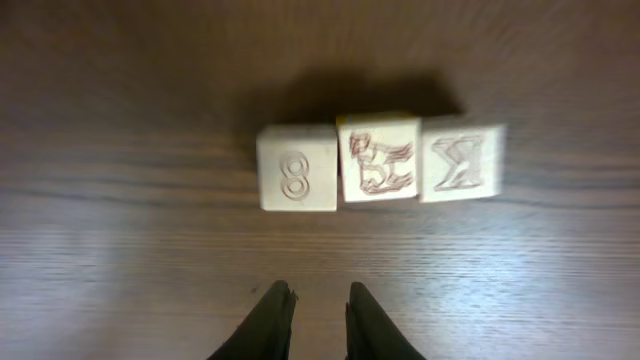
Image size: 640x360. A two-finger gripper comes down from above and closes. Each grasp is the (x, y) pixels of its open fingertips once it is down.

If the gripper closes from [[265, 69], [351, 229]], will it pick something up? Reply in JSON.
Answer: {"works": true}

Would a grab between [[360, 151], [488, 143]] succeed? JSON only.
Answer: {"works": false, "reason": "finger_hits_object"}

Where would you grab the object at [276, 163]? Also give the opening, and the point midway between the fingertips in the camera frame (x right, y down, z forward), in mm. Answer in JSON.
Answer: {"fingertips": [[366, 88], [372, 204]], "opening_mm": 53, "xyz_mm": [24, -13, 146]}

